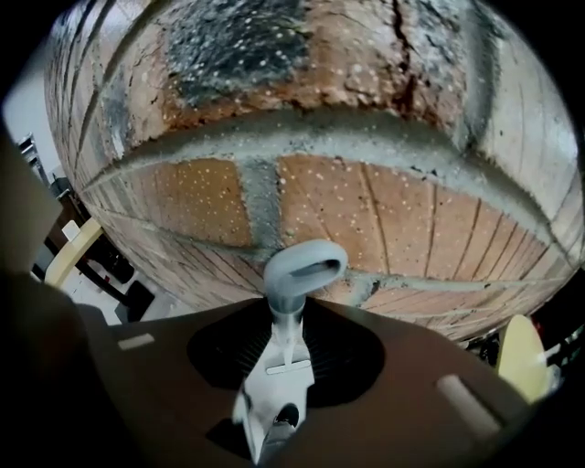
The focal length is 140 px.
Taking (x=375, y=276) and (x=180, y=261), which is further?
(x=180, y=261)

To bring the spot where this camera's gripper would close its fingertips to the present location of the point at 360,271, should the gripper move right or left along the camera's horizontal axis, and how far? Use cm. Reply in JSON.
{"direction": "right", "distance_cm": 4.0}

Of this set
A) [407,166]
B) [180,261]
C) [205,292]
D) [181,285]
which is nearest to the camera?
[407,166]

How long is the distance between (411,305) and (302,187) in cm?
11.4

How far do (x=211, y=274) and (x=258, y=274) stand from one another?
0.207 ft

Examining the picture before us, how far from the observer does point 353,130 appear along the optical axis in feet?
0.09

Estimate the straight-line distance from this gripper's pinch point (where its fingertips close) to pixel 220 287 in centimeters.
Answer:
8.1

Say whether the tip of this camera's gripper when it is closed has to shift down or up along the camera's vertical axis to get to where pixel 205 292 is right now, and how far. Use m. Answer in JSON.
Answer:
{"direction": "down", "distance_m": 0.050}

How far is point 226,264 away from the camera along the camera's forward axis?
9.2 cm

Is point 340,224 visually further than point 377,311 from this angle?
No

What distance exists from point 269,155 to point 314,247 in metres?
0.04

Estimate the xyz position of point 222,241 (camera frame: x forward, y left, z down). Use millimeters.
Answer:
(72, 39, 5)

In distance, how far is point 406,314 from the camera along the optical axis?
8.8 centimetres

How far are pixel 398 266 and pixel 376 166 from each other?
0.155ft

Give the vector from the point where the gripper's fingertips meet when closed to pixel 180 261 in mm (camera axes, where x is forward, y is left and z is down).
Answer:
(20, 117, -20)

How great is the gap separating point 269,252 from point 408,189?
0.06 metres

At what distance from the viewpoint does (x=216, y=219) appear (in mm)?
61

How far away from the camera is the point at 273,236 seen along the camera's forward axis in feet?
0.19

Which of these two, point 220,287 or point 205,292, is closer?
point 220,287

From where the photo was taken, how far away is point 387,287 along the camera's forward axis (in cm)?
6.6

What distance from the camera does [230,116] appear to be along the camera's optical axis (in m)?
0.03

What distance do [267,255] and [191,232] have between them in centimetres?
5.2

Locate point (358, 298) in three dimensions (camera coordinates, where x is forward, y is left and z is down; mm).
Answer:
(80, -44, 44)

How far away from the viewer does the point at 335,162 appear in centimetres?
3.3

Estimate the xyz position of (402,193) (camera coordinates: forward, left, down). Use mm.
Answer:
(33, -32, -11)

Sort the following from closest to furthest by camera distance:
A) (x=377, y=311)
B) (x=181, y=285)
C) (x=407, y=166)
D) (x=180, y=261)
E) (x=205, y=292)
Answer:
(x=407, y=166) → (x=377, y=311) → (x=180, y=261) → (x=205, y=292) → (x=181, y=285)

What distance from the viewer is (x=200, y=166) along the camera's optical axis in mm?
43
